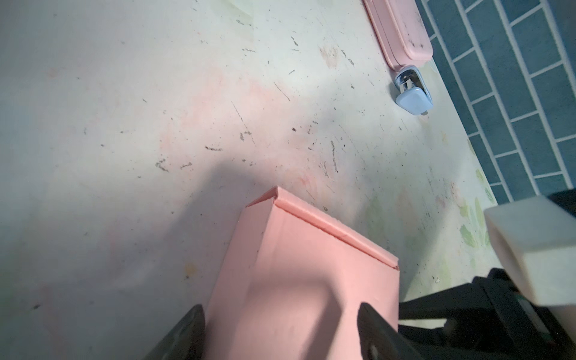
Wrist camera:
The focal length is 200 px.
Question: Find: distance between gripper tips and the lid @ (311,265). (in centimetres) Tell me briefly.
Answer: Roughly 2.6 centimetres.

